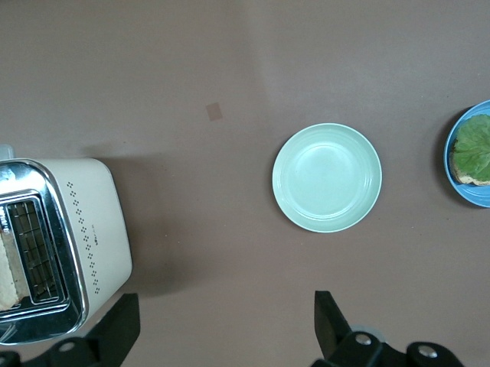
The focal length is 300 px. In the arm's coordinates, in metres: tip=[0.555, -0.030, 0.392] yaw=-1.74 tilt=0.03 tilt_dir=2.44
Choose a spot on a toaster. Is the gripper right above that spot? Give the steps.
Toaster: pixel (62, 221)
Where the gripper would land: (245, 195)
Error right in the picture ~ -0.234 m
Error up in the picture ~ -0.002 m
Picture right, in the arm's axes = (cos(yaw), sin(yaw)) = (cos(-1.74), sin(-1.74)) = (-0.168, -0.986)
Picture up, in the arm's axes = (-sin(yaw), cos(yaw)) = (0.986, -0.168)
Move = error right * picture right + error up * picture up = -0.234 * (-0.168, -0.986) + (-0.002) * (0.986, -0.168) = (0.037, 0.231) m
New position = tip + move = (0.555, -0.030) + (0.037, 0.231) = (0.592, 0.201) m
Length of the move = sqrt(0.037**2 + 0.231**2) = 0.234 m
Lined up (within 0.02 m)? 0.234 >= 0.02, so no
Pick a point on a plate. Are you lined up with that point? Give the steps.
Plate: pixel (327, 167)
Where the gripper would land: (245, 195)
Error right in the picture ~ 0.153 m
Error up in the picture ~ 0.049 m
Picture right, in the arm's axes = (cos(yaw), sin(yaw)) = (cos(-1.74), sin(-1.74)) = (-0.168, -0.986)
Picture up, in the arm's axes = (-sin(yaw), cos(yaw)) = (0.986, -0.168)
Move = error right * picture right + error up * picture up = 0.153 * (-0.168, -0.986) + 0.049 * (0.986, -0.168) = (0.023, -0.159) m
New position = tip + move = (0.555, -0.030) + (0.023, -0.159) = (0.578, -0.189) m
Length of the move = sqrt(0.023**2 + (-0.159)**2) = 0.161 m
Lined up (within 0.02 m)? 0.161 >= 0.02, so no
